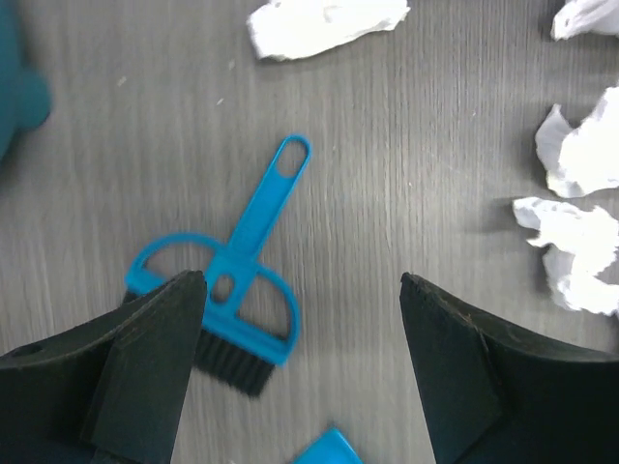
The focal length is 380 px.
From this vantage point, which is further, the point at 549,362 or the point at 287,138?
the point at 287,138

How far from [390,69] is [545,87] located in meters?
0.09

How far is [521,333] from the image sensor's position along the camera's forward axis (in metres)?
0.09

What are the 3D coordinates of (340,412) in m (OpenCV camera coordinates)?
(0.019, 0.113, 0.239)

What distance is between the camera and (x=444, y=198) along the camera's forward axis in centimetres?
22.2

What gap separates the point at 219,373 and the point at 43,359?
0.18m

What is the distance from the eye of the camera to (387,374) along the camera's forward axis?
23.6 centimetres

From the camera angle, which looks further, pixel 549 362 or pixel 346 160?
pixel 346 160

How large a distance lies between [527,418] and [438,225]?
6.65 inches

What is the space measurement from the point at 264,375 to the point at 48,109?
201 millimetres

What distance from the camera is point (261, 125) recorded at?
8.58 inches

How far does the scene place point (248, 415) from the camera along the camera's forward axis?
0.788 feet

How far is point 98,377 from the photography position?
7.3 cm

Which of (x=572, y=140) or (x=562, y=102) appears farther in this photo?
(x=562, y=102)

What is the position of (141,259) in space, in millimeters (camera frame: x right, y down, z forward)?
(-102, 15, 228)

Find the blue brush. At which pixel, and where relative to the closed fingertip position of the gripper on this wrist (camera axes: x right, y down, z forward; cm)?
[253,227], offset (-3.0, -2.2, 7.5)

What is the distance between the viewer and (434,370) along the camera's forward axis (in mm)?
109

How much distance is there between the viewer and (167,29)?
0.696 feet
